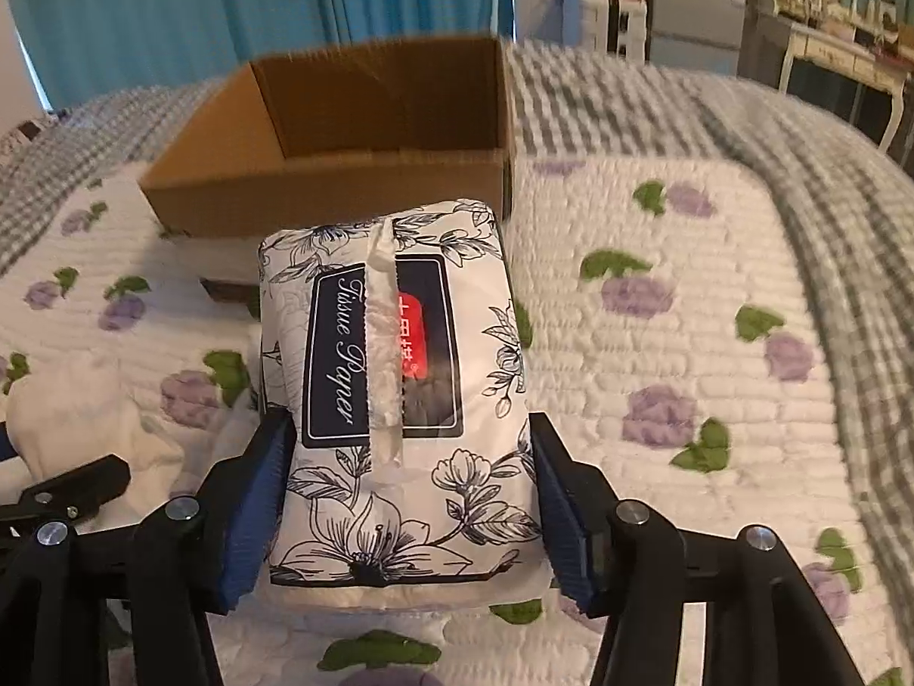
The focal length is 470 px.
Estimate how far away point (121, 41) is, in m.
0.925
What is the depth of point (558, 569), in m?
0.075
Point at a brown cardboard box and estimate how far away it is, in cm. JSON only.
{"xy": [342, 132], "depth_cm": 40.0}
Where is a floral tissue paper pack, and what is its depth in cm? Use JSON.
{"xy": [398, 371], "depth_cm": 10.2}
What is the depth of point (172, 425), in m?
0.261
